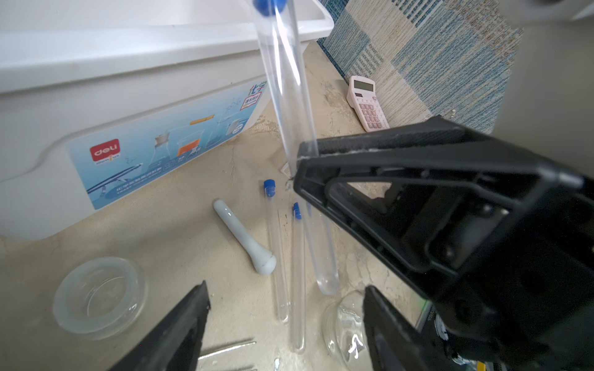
With x right, y down, z forward as the camera axes, give the position of the blue lid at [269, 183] relative to the gripper's fingertips in cm.
(-2.2, -4.5, 19.5)
Describe the shorter tube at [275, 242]'s position with the gripper's fingertips as the reference point: three values x, y, z in cm, camera axes x right, y down, z forward.
(-1.2, 2.5, 17.0)
If the gripper's fingertips are the origin and the axes are the camera's (x right, y down, z forward), what are the white pestle's coordinates in cm?
(-2.4, 3.0, 13.4)
